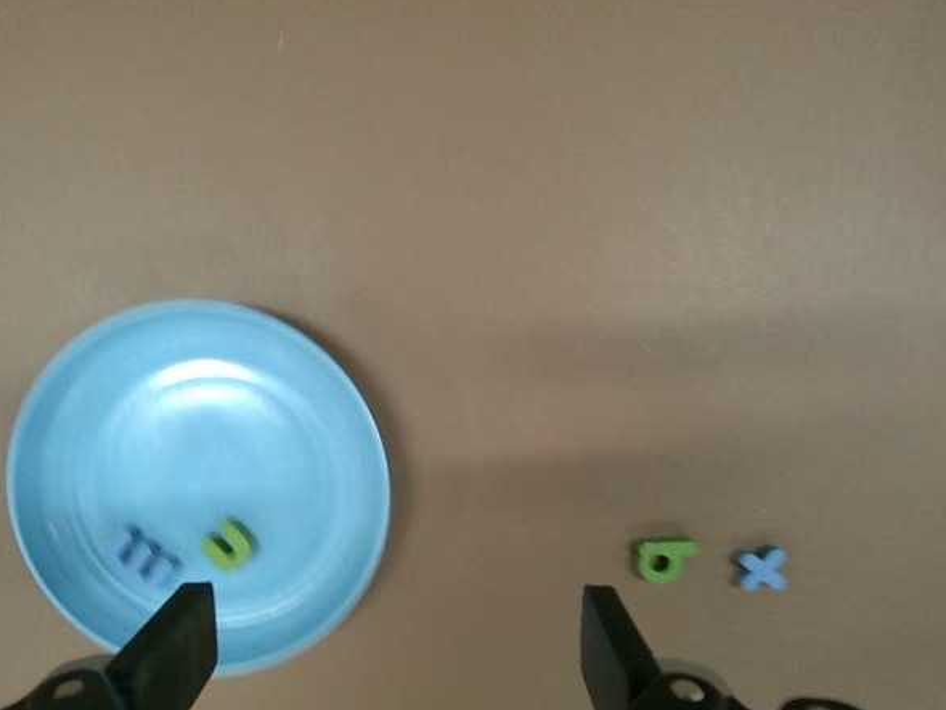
Where, right or left, would the yellow-green letter @ (230,545) be in a top-bottom flipped copy of the picture?
Left
If the gripper moved a little to the right in this view, would it get closer to the blue letter @ (146,553)?
No
